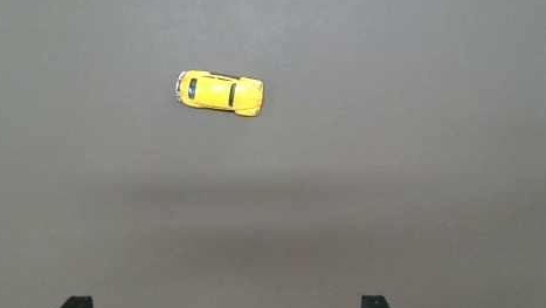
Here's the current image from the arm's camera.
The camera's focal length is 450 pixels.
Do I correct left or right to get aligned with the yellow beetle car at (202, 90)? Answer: Left.
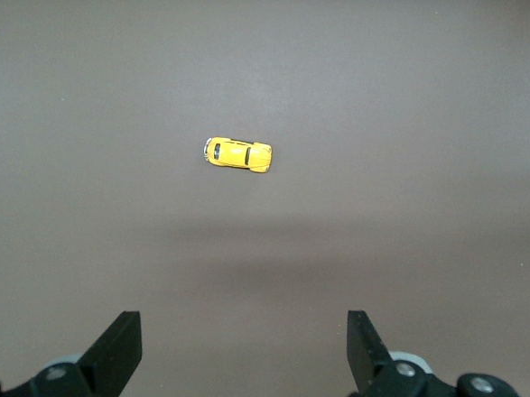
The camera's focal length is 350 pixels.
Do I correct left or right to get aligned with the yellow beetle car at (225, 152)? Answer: Left.
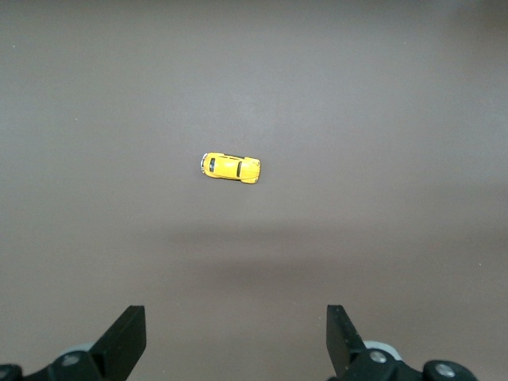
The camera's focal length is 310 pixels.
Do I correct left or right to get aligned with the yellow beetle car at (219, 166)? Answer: Left.
